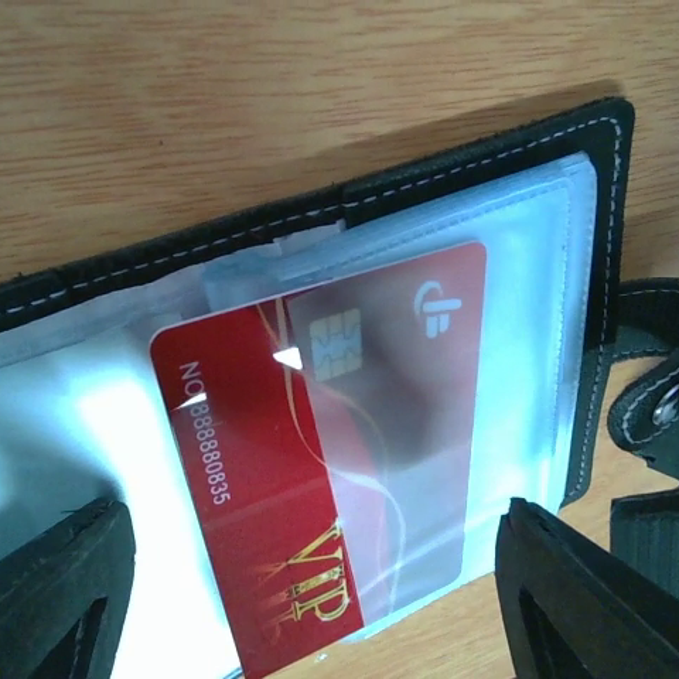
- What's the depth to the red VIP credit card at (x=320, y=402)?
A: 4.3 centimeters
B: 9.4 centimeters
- B: 9.4 centimeters
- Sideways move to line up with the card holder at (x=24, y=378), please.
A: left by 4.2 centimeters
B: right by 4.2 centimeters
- A: left by 4.2 centimeters
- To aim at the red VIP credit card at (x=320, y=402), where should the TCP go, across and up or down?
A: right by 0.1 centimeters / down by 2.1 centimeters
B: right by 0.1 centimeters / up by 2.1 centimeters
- B: right by 0.1 centimeters / up by 2.1 centimeters
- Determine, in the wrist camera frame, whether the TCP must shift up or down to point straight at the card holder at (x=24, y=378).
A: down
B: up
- B: up
